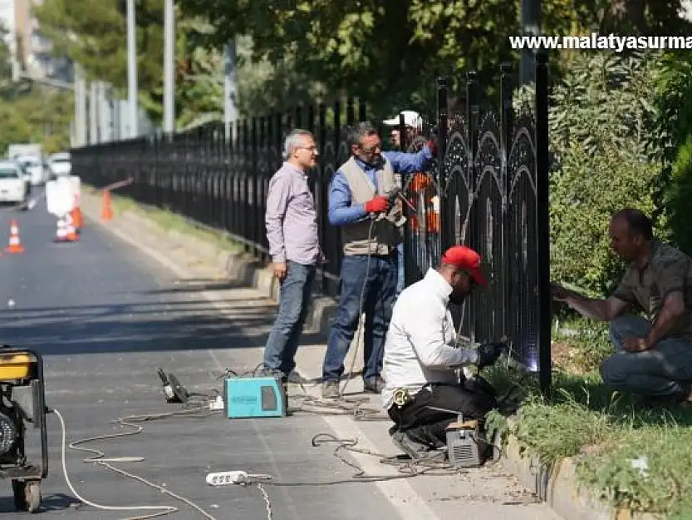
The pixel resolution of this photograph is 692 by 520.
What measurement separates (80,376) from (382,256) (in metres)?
3.12

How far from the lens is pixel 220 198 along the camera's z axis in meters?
32.9

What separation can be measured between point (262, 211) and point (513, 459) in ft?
53.9

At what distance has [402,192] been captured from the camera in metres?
15.5

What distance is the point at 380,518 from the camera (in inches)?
349

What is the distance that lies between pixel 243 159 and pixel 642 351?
18.5 meters

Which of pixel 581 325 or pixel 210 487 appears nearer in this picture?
pixel 210 487

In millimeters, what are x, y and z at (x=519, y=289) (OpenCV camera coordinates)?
(1108, 186, 11679)

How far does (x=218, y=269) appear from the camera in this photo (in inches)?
1139

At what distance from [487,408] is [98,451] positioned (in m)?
2.44

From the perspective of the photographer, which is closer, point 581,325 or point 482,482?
point 482,482

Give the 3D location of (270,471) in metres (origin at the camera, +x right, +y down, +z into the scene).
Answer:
(-0.43, 1.19, 10.29)

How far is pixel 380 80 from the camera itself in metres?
31.4

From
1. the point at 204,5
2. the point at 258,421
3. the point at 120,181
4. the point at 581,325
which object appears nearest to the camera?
the point at 258,421

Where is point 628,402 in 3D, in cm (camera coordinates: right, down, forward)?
(163, 82, 1058)

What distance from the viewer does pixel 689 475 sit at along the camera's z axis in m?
7.84

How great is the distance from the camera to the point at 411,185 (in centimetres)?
1582

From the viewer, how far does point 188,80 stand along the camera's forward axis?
61155 millimetres

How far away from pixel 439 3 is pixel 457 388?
53.7ft

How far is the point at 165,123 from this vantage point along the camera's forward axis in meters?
51.8

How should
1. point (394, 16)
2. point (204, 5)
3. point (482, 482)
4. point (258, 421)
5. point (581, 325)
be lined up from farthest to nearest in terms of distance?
point (394, 16) > point (204, 5) > point (581, 325) > point (258, 421) > point (482, 482)

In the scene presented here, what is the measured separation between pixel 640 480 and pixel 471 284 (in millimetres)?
3078

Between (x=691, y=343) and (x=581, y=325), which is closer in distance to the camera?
(x=691, y=343)
